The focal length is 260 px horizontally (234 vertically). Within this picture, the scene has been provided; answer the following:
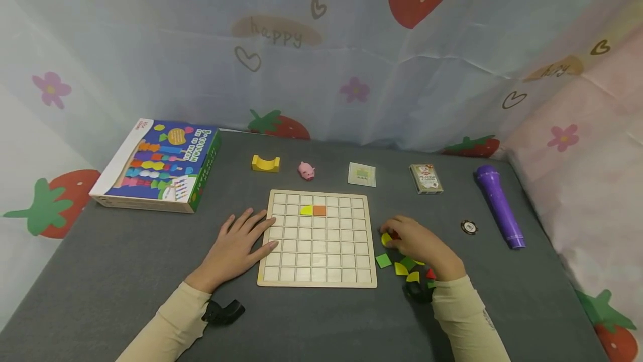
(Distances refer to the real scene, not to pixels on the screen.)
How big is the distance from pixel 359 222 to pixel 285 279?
0.200 meters

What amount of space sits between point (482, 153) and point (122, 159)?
907 millimetres

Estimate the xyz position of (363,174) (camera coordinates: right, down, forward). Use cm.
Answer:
(9.7, -1.9, 64.8)

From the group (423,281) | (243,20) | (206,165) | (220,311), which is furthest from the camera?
(206,165)

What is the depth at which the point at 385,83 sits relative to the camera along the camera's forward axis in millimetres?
571

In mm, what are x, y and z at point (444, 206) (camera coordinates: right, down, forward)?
(293, 68, 632)

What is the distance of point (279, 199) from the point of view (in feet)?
1.869

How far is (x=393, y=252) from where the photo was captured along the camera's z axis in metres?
0.530

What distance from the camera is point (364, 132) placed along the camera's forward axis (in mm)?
701

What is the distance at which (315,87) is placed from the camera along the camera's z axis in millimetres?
572

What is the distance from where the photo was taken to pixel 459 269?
41.9 centimetres

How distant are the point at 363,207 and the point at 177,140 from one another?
442 millimetres

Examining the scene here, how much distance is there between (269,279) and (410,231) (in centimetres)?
27.6

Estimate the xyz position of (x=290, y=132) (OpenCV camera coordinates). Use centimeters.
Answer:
(-9.3, -14.2, 68.7)

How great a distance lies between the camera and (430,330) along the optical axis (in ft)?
1.504

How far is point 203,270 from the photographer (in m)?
0.418

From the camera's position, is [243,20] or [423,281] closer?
[243,20]

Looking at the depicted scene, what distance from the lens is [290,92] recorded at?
57.7 cm

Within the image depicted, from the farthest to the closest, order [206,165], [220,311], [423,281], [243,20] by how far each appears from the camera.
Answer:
[206,165] > [423,281] > [243,20] > [220,311]

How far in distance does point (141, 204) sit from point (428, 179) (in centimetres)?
63.1

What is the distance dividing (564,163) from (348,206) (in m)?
0.501

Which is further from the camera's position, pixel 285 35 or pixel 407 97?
pixel 407 97

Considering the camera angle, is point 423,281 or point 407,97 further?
point 407,97
